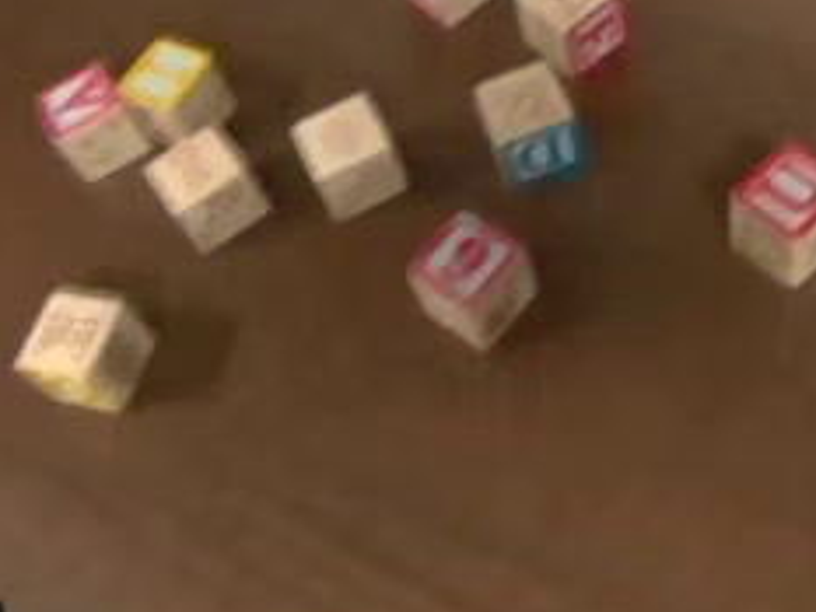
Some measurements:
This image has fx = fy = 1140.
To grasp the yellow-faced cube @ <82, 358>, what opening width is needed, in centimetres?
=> roughly 3.8 cm
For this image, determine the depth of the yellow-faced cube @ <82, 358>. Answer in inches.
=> About 15.3 in.
